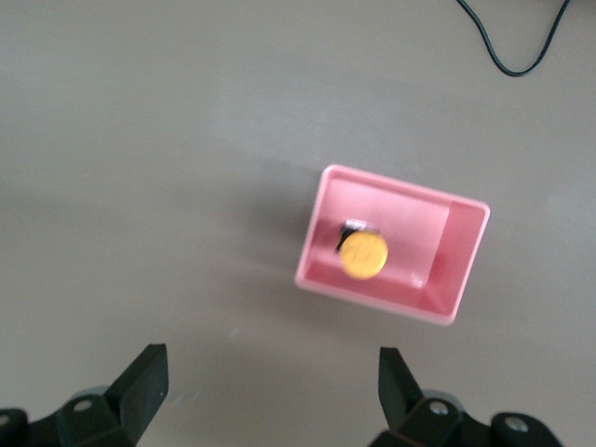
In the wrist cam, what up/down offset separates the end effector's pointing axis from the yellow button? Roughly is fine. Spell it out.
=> Two centimetres up.
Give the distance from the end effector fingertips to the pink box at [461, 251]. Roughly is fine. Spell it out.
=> Twenty-four centimetres.
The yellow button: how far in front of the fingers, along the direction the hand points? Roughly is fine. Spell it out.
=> Fourteen centimetres.
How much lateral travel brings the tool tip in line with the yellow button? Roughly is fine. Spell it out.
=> Six centimetres to the right.
